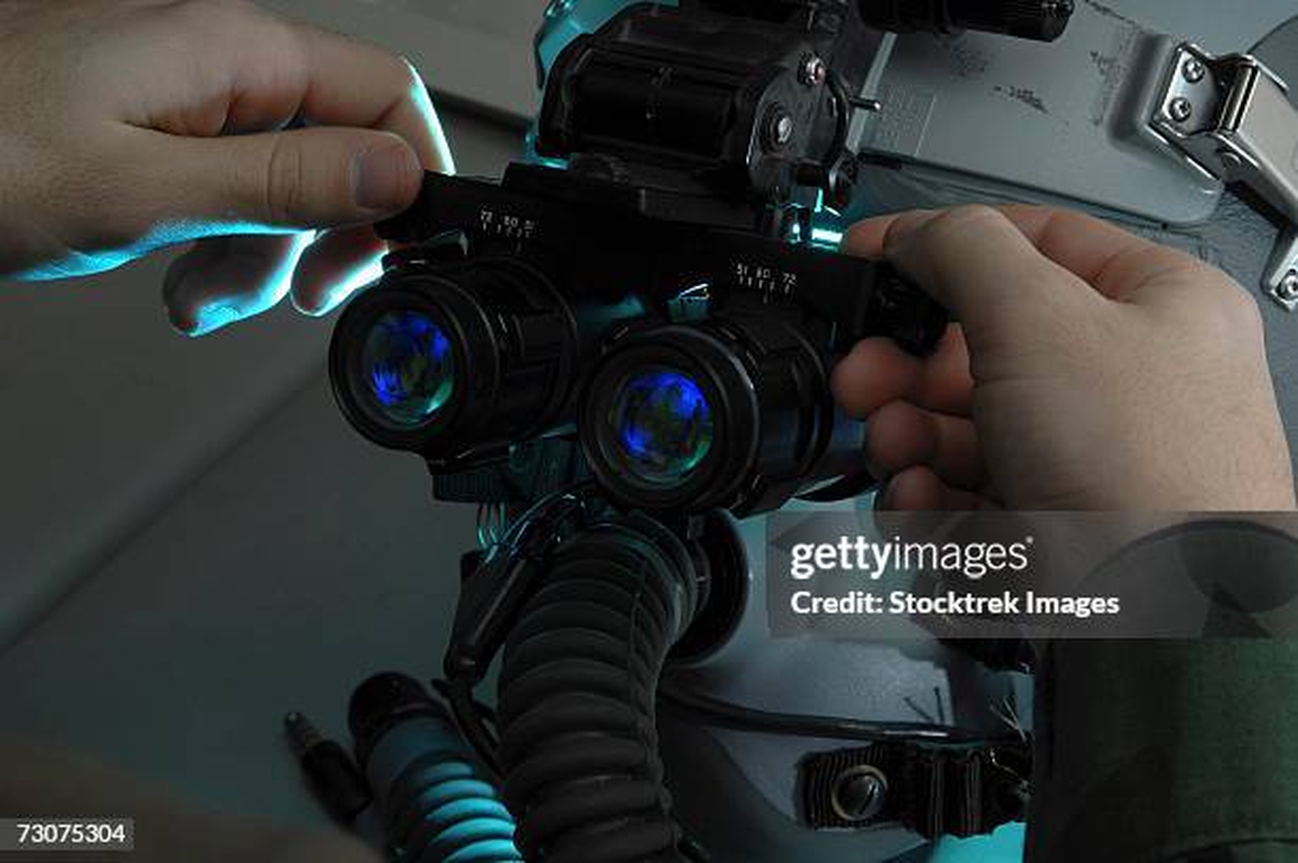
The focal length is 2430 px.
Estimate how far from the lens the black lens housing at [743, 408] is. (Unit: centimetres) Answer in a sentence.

The z-distance from the camera to the black lens housing at [743, 408] is 53.4 centimetres.

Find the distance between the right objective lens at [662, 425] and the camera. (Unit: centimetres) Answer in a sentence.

The distance from the camera to the right objective lens at [662, 425] is 55.3 centimetres.

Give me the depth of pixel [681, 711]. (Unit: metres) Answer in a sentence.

In this image, the depth of pixel [681, 711] is roughly 0.685 metres.

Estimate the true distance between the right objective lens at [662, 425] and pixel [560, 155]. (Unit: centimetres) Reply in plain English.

Straight-line distance, the right objective lens at [662, 425] to pixel [560, 155]: 8.4 centimetres.

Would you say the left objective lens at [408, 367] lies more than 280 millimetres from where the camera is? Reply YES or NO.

YES.

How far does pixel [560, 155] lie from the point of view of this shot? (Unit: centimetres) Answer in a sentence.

Pixel [560, 155] lies at roughly 59.8 centimetres from the camera.

